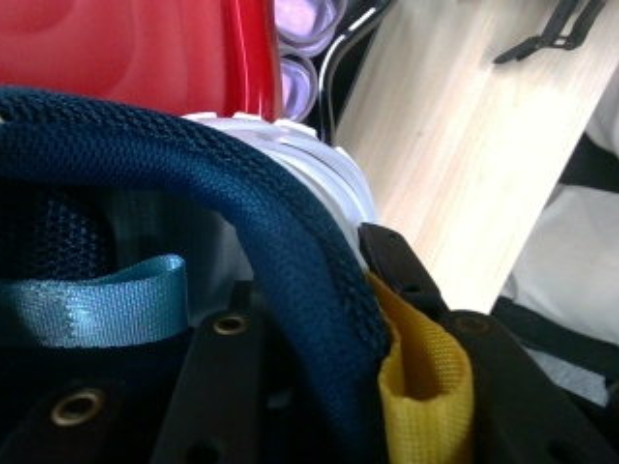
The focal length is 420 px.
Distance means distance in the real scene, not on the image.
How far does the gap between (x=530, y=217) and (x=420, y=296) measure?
0.437 meters

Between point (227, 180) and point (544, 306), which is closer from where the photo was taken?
point (227, 180)

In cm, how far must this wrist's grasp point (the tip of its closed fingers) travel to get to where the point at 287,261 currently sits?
4.2

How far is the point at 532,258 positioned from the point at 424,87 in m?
0.288

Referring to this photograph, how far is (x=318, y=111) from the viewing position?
37.0cm

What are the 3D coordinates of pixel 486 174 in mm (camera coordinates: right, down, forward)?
(190, -62, 461)

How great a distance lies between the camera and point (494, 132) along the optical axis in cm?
45.3

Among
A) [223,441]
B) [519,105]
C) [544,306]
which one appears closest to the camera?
[223,441]

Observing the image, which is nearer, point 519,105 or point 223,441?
point 223,441

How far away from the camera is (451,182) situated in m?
0.468

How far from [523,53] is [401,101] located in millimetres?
121

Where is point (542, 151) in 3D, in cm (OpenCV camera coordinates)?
(24.3, -8.4, 45.0)

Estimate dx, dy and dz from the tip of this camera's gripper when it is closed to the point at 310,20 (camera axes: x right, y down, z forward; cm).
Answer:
(-0.3, -17.8, 22.3)

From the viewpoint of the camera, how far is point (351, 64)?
45.0cm

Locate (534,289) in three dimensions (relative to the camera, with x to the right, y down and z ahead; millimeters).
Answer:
(311, 79, 594)

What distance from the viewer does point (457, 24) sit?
1.448 feet

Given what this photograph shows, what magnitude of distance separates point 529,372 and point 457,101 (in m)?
0.439

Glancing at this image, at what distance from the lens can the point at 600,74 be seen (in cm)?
43.0

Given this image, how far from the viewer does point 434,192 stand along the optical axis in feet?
1.548

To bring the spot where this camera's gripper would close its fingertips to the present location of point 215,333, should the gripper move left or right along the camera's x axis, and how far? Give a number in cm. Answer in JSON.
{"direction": "left", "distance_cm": 2.0}

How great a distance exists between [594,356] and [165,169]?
745 millimetres

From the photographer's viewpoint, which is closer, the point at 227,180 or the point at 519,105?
the point at 227,180

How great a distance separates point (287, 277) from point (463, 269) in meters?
0.446

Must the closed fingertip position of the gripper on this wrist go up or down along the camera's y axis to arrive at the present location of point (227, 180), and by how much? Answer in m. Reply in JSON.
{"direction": "up", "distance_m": 0.017}

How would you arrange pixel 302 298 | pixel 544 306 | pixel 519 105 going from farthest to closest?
pixel 544 306 → pixel 519 105 → pixel 302 298

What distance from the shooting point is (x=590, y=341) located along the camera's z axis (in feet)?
2.086

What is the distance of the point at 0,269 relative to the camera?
0.085 metres
